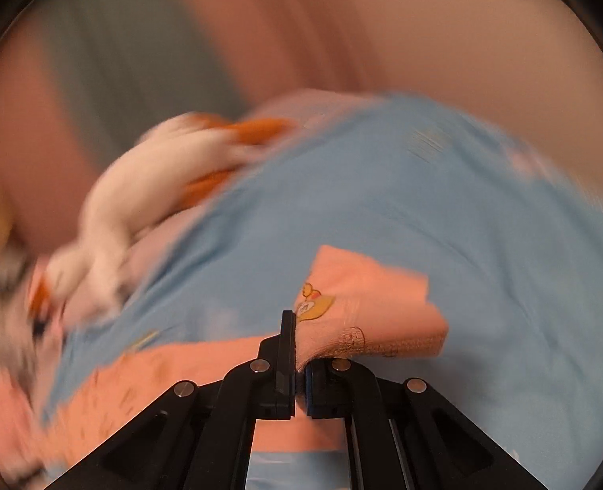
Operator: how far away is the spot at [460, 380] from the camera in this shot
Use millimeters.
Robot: 153 millimeters
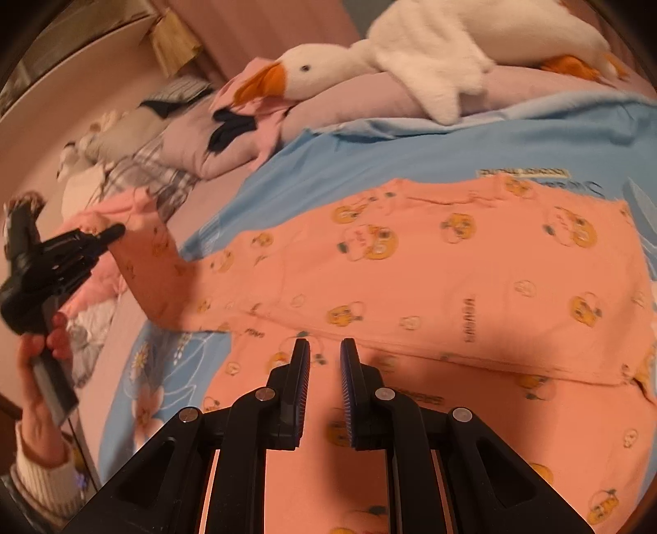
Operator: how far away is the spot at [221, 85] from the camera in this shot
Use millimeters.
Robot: 1009 millimeters
